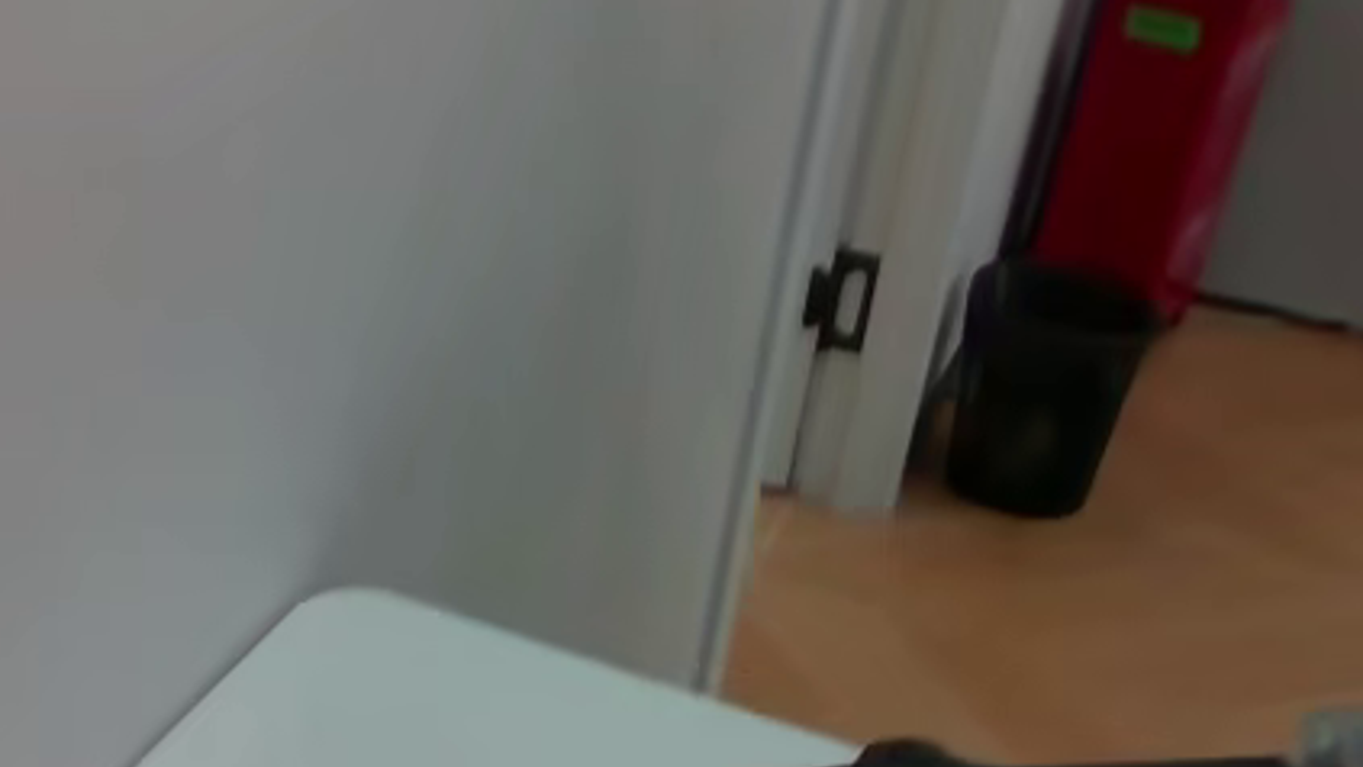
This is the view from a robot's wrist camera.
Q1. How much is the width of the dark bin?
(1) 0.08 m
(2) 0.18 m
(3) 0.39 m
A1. (2) 0.18 m

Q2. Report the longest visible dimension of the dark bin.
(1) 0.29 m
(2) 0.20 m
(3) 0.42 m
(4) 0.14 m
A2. (1) 0.29 m

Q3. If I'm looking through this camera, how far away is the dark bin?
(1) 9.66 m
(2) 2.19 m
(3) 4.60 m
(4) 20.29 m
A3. (2) 2.19 m

